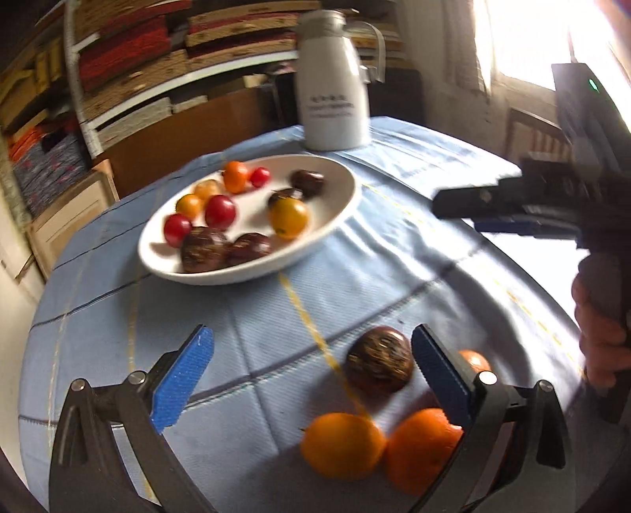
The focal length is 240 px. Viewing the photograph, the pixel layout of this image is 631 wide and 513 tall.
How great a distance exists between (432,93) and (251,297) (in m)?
1.637

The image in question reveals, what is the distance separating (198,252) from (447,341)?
19.4 cm

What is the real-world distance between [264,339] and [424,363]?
0.111 m

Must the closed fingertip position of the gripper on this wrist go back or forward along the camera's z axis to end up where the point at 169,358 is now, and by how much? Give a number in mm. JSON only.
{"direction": "back", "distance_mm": 55}

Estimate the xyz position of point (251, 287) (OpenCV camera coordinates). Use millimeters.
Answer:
(-52, 24, 202)

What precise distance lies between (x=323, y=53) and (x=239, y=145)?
332 millimetres

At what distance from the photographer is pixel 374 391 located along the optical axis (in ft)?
0.411

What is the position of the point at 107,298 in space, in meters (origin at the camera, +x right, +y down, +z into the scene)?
(-0.247, 0.048, 0.213)

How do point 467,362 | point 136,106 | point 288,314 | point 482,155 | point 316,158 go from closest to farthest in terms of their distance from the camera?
point 467,362 < point 288,314 < point 316,158 < point 482,155 < point 136,106

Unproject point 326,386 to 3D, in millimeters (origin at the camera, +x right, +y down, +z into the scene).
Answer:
(9, 77, 133)

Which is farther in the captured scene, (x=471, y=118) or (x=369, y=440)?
(x=471, y=118)

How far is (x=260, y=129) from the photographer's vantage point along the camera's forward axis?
1054 mm

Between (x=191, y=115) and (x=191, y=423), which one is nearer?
(x=191, y=423)

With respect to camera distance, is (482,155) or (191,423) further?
(482,155)

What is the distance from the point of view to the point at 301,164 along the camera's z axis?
1.081 feet

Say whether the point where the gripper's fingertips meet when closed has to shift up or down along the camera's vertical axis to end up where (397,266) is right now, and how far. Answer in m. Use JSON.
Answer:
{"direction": "up", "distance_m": 0.029}

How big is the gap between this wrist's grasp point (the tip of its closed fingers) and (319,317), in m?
0.042

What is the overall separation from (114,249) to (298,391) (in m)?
0.361

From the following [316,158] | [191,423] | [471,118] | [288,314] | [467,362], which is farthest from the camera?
[471,118]

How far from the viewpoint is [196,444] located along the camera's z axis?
0.106 m

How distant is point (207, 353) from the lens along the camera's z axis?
0.331 feet

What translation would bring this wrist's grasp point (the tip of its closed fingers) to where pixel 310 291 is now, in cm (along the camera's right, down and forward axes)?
(-0.1, -0.9, 6.0)

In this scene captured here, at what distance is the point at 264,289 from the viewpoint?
198 mm

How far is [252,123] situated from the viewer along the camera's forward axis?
1.022 m

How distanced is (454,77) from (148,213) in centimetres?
159.6

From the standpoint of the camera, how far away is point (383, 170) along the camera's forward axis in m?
0.341

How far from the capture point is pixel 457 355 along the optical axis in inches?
2.95
